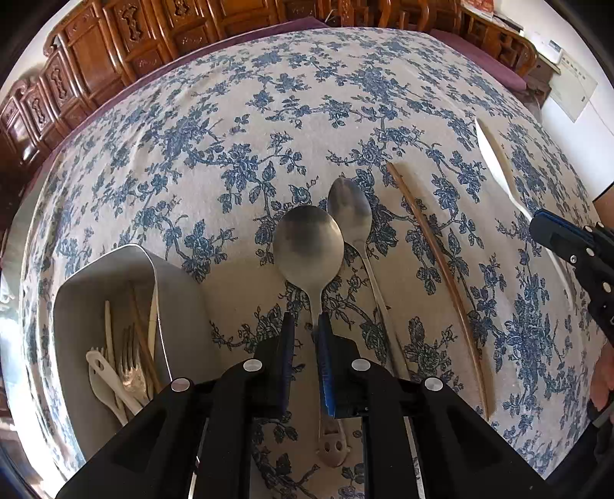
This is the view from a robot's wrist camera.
Question: Guess how far the large steel spoon at pixel (308, 246) is from the lens.
Answer: Roughly 5.6 in

Question: What's the z-distance of the smaller steel spoon at pixel (350, 209) from the camera?
Answer: Roughly 5.7 in

Question: Depth estimate for the grey utensil bin at pixel (184, 299), please.
Answer: Roughly 4.6 in

Question: Depth of the wooden chopstick at pixel (443, 265) from the viewer?
Answer: Roughly 5.5 in

